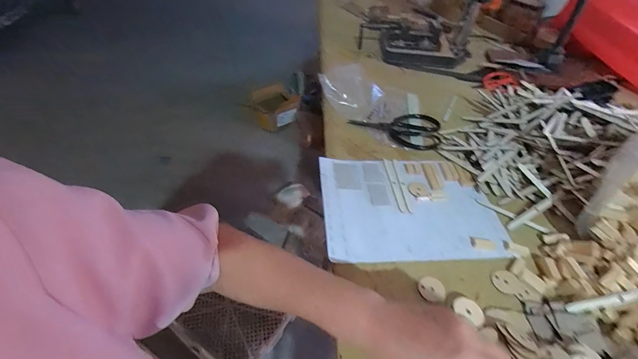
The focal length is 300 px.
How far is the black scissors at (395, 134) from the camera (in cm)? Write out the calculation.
Edges: (348, 123), (440, 123)
Real size across the line of sight ≈ 18.9 cm
Size in pixels = 440 - 348 = 92 px
Distance = focal length * real size / size in pixels = 300 * 18.9 / 92 = 61.6 cm
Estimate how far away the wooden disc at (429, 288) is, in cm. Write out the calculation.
Edges: (417, 289), (445, 289)
Real size across the line of sight ≈ 3.5 cm
Size in pixels = 445 - 417 = 28 px
Distance = focal length * real size / size in pixels = 300 * 3.5 / 28 = 37.5 cm
